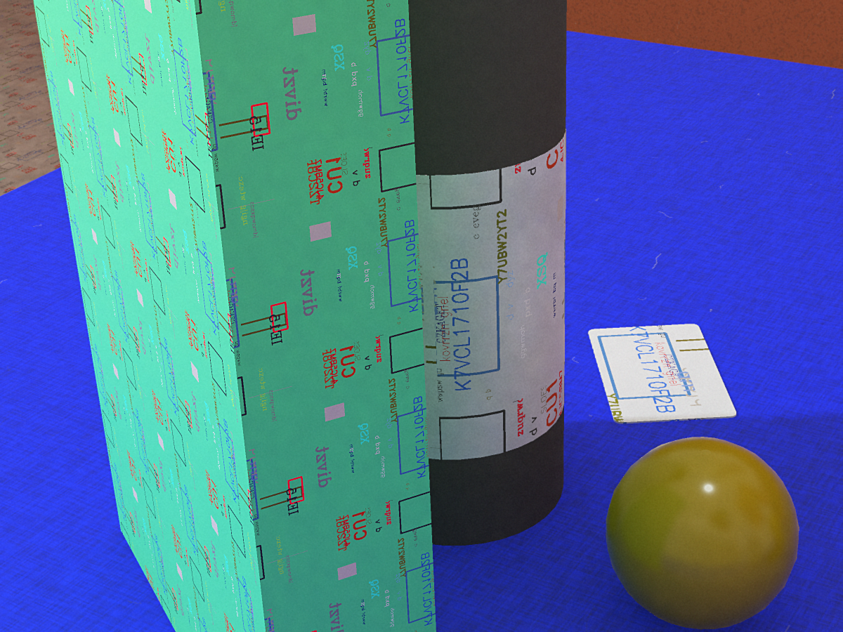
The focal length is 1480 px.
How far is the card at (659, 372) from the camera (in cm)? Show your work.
Physical size ≈ 5.4 cm
Endpoints: (601, 376), (717, 370)
Size in the image = sqrt((717 - 601)^2 + (376 - 370)^2) = 116 px
Depth = focal length * physical size / size in the image = 1480 * 5.4 / 116 = 68.9 cm
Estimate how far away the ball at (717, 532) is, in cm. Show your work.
Physical size ≈ 6.5 cm
Endpoints: (605, 532), (798, 532)
Size in the image = 798 - 605 = 193 px
Depth = focal length * physical size / size in the image = 1480 * 6.5 / 193 = 49.8 cm
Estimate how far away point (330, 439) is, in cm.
39.0
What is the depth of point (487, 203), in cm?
50.8
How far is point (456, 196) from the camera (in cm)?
50.5
